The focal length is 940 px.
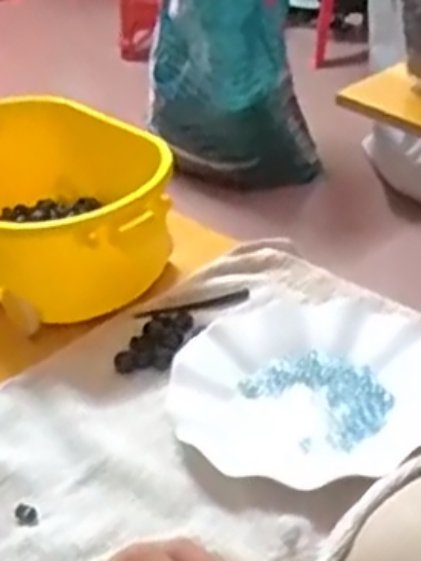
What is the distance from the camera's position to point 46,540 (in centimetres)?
55.3

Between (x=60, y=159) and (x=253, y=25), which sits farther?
(x=253, y=25)

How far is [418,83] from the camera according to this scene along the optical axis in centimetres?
102.6

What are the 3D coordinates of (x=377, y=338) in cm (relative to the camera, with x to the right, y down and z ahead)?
(11.7, 4.1, 65.5)

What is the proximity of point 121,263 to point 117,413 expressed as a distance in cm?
11.2

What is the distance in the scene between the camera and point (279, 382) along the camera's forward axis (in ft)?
2.107

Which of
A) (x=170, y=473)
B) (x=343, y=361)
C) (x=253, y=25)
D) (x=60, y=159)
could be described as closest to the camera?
(x=170, y=473)

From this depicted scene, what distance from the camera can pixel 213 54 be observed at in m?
1.606

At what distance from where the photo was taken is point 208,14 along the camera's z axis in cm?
158.0

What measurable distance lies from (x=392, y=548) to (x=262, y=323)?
24.1cm

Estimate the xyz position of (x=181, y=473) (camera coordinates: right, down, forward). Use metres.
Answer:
(-0.018, 0.122, 0.589)

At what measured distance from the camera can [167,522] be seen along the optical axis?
0.562 m

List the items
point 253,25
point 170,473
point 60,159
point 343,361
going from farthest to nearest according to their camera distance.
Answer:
1. point 253,25
2. point 60,159
3. point 343,361
4. point 170,473

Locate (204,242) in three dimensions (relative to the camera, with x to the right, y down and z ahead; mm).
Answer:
(-5, -32, 811)

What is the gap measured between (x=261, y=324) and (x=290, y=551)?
0.210 meters

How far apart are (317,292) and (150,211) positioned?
15.6 cm

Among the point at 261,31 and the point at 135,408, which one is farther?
the point at 261,31

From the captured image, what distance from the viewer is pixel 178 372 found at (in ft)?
2.108

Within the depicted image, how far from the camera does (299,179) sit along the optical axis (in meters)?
1.879

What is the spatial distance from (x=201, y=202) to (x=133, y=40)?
74.4 cm

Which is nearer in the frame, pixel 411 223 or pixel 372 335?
pixel 372 335

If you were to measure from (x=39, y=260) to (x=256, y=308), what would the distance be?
6.54 inches

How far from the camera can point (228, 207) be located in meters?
1.886
